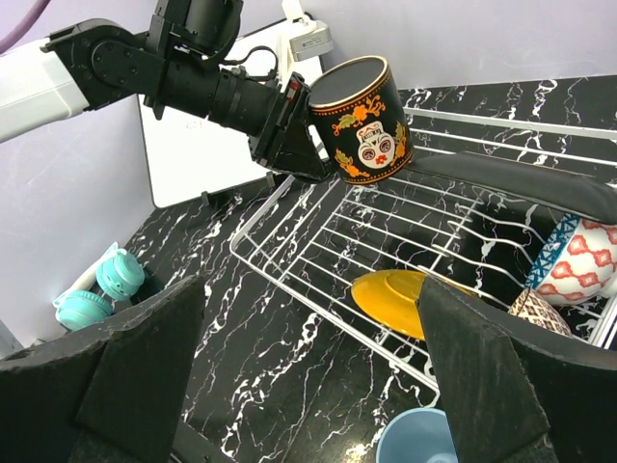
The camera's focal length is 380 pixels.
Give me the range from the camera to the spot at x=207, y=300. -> The camera is separated from the spot at x=207, y=300 by 62.2 cm.
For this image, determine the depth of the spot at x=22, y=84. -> The depth of the spot at x=22, y=84 is 29.8 cm.
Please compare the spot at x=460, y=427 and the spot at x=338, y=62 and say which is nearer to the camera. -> In this photo, of the spot at x=460, y=427 and the spot at x=338, y=62, the one closer to the camera is the spot at x=460, y=427.
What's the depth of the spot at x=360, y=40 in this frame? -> The camera depth at the spot at x=360, y=40 is 72.3 cm.
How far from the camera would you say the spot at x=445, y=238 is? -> The camera's distance to the spot at x=445, y=238 comes out to 50.7 cm.
